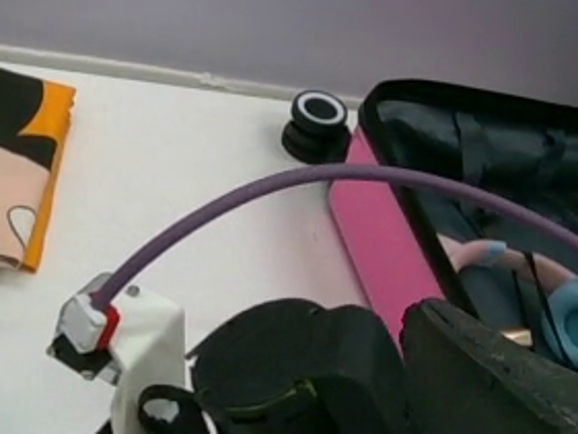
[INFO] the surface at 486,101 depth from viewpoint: 78.9 centimeters
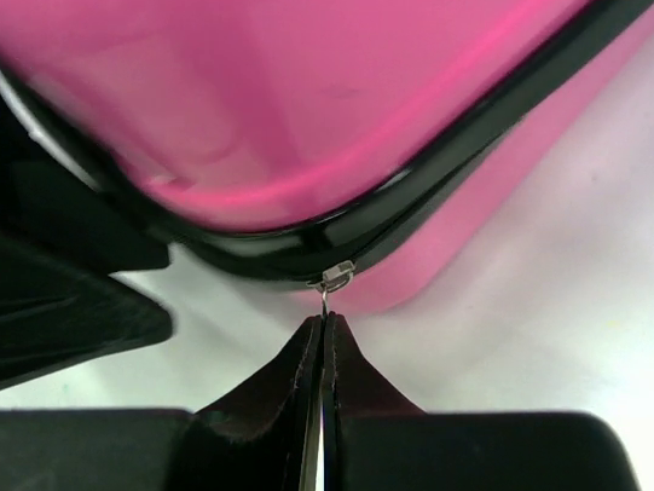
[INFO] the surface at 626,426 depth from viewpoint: 19.3 centimeters
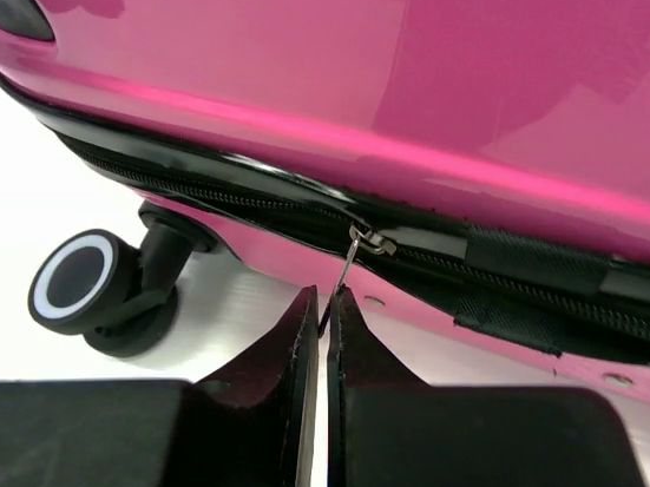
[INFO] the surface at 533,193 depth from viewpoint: 9.2 centimeters
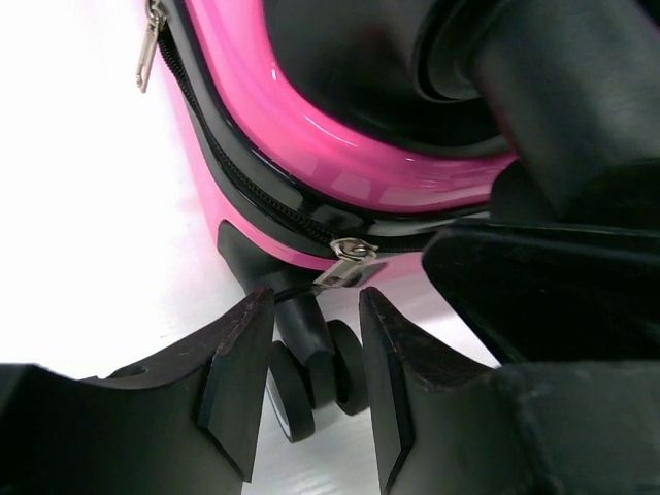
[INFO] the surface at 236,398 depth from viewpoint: 9.6 centimeters
